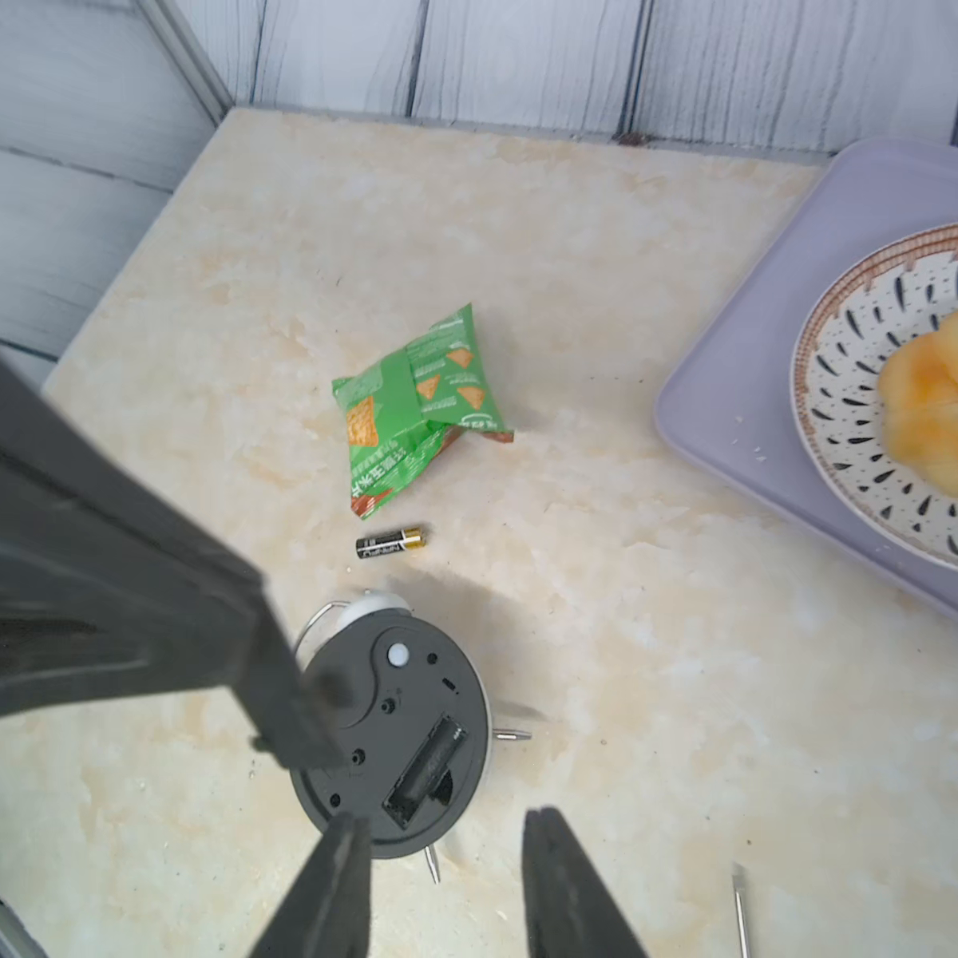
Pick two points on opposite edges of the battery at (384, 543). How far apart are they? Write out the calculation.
Real size ≈ 5.3 cm
Edge pixels: (356, 549), (426, 535)
Size in the image = √((426 − 356)² + (549 − 535)²) = 71 px
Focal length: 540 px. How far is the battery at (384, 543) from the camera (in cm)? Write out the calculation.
Depth = focal length × real size ÷ size in the image = 540 × 5.3 ÷ 71 = 40.3 cm
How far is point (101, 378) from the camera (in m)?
0.532
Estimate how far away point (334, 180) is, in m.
0.536
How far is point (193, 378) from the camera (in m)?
0.495
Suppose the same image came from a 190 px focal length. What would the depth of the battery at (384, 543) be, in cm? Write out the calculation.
Depth = focal length × real size ÷ size in the image = 190 × 5.3 ÷ 71 = 14.2 cm
